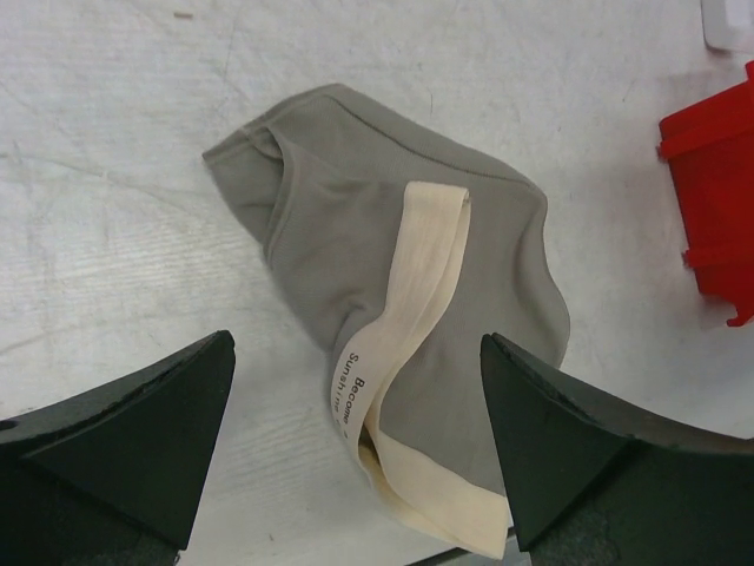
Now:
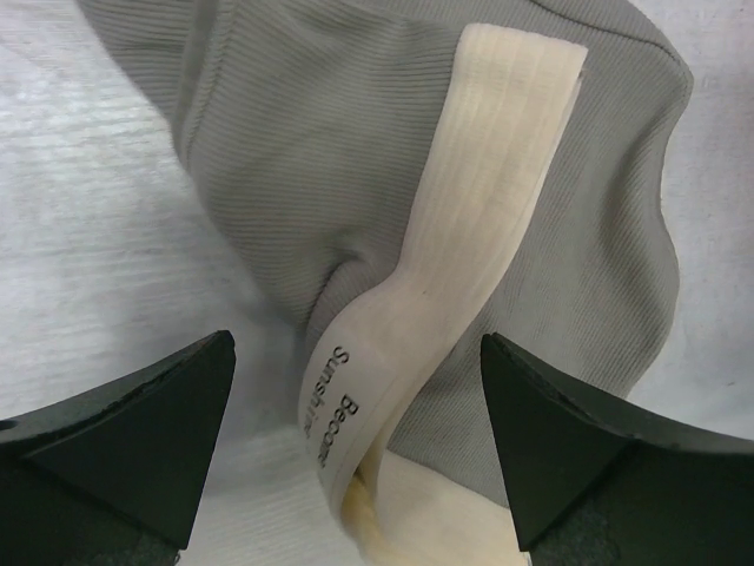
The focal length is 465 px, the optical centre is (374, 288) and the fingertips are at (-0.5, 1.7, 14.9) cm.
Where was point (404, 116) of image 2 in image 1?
[381, 229]
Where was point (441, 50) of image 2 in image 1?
[397, 195]
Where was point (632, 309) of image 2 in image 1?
[539, 332]
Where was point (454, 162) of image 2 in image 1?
[408, 249]
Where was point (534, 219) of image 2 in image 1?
[463, 280]
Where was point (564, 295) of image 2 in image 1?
[496, 327]
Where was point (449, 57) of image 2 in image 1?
[401, 198]
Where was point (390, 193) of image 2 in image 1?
[377, 270]
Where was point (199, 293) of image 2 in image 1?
[271, 332]
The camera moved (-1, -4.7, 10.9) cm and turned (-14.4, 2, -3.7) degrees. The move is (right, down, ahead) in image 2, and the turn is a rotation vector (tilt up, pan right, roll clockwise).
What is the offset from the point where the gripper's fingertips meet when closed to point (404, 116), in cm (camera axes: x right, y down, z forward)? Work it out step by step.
In image 1: (381, 229)
Lens distortion: small
Corrected for the turn = (381, 229) rotated by (14.4, -2, 3.7) degrees = (373, 104)
Parallax in x = 373 - 404 = -31 px
Pixels from centre = 373 - 374 = -1 px
Depth = (focal length · move right - pixels from centre · move ahead) / parallax = (465 · (-1) - (-1) · 10.9) / (-31) = (-465 - (-10.9)) / (-31) = -454.1 / (-31) = 14.6 cm
Right of the camera = (x - centre x) · depth / focal length = (404 - 374) · 14.6 / 465 = 0.9 cm
Down from the camera = (y - centre y) · depth / focal length = (116 - 288) · 14.6 / 465 = -5.4 cm
From the fingertips = (right, down, depth) - fingertips = (0.9, -5.4, 14.6) - (-0.5, 1.7, 14.9) = (1.4, -7.1, -0.3) cm
Would the fingertips close on that exact spot? no
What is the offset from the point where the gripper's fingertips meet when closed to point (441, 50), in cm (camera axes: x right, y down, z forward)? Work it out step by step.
In image 1: (397, 195)
Lens distortion: small
Corrected for the turn = (397, 195) rotated by (14.4, -2, 3.7) degrees = (392, 66)
Parallax in x = 392 - 441 = -49 px
Pixels from centre = 392 - 374 = 18 px
Depth = (focal length · move right - pixels from centre · move ahead) / parallax = (465 · (-1) - 18 · 10.9) / (-49) = (-465 - 196.2) / (-49) = -661.2 / (-49) = 13.5 cm
Right of the camera = (x - centre x) · depth / focal length = (441 - 374) · 13.5 / 465 = 1.9 cm
Down from the camera = (y - centre y) · depth / focal length = (50 - 288) · 13.5 / 465 = -6.9 cm
From the fingertips = (right, down, depth) - fingertips = (1.9, -6.9, 13.5) - (-0.5, 1.7, 14.9) = (2.4, -8.6, -1.4) cm
Would the fingertips close on that exact spot? no
